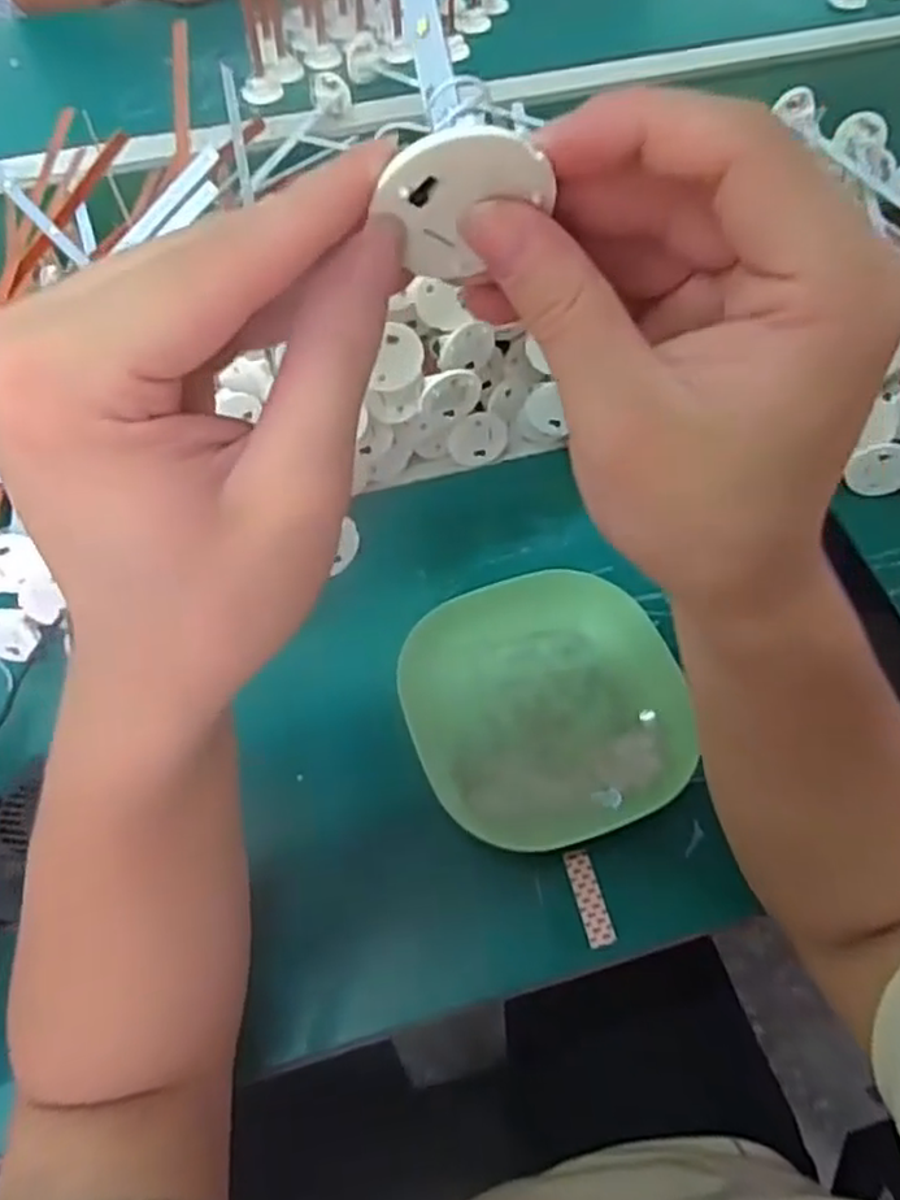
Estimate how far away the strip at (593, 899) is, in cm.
39.7
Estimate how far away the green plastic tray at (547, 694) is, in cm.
43.7
